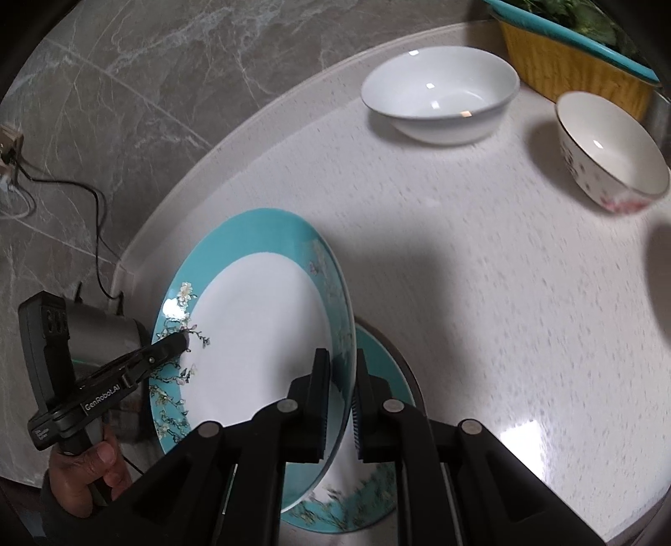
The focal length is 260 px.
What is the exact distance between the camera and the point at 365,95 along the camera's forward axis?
0.21 meters

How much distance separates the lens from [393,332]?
195 millimetres

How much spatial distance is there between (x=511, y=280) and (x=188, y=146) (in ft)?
1.53

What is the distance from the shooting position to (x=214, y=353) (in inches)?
7.79

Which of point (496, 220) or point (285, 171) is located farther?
point (285, 171)

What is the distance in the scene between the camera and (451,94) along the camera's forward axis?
227 mm

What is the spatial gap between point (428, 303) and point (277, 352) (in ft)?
0.38

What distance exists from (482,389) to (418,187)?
17.9 centimetres

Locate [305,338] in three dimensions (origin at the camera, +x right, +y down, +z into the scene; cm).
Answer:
(-2.0, 3.0, 15.6)

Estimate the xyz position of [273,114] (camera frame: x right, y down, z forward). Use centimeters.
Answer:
(-9.3, -25.7, 30.5)

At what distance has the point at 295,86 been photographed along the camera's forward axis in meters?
0.28

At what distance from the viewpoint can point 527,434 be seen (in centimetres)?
12.3

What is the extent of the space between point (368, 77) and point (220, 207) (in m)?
0.29

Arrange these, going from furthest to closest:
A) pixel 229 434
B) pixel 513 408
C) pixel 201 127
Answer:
1. pixel 201 127
2. pixel 513 408
3. pixel 229 434

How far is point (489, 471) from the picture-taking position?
4.6 centimetres

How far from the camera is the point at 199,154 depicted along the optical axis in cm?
34.4
